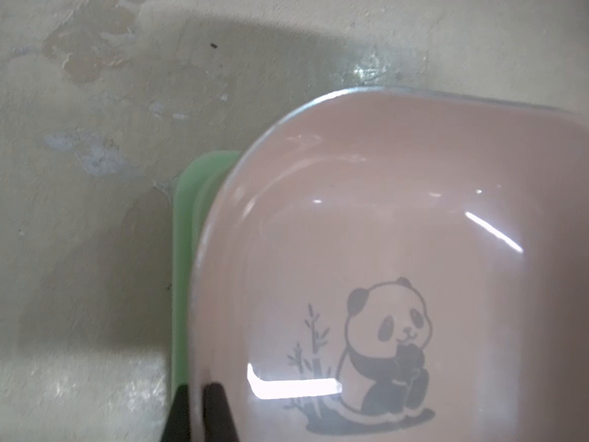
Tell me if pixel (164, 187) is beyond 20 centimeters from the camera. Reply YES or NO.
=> NO
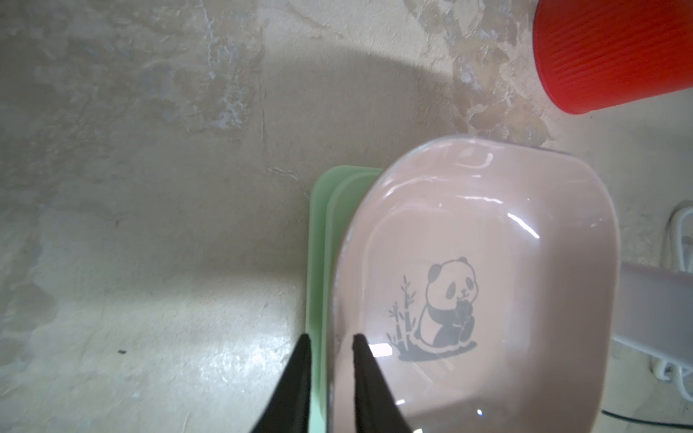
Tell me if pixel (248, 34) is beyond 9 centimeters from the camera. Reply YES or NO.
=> YES
